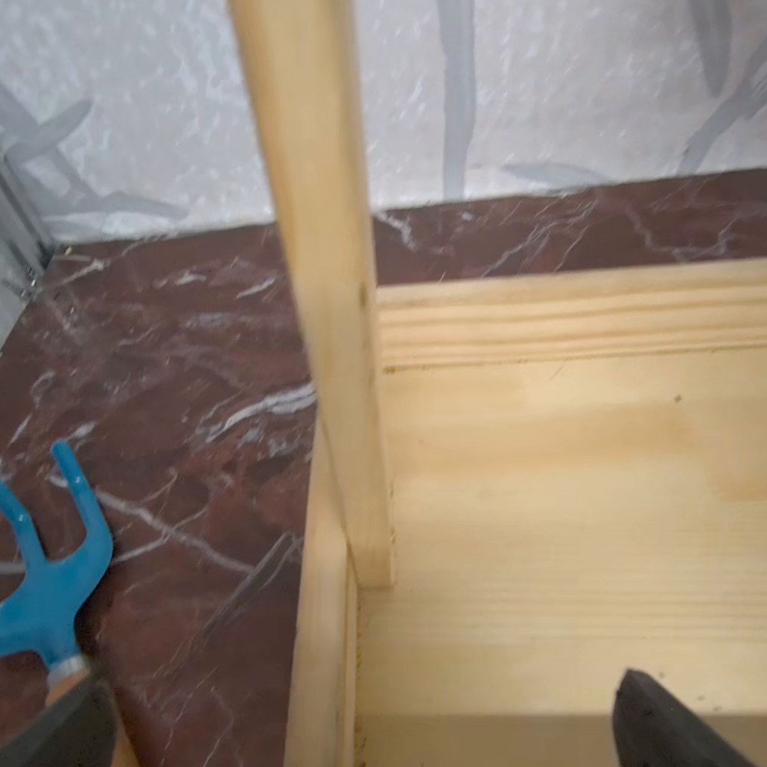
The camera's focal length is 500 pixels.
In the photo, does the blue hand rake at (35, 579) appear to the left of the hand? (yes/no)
yes
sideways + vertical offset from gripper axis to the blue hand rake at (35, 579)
left by 157 millimeters; down by 85 millimeters
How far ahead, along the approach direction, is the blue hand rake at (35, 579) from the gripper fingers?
119 millimeters
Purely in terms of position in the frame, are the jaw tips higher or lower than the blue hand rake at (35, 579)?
lower
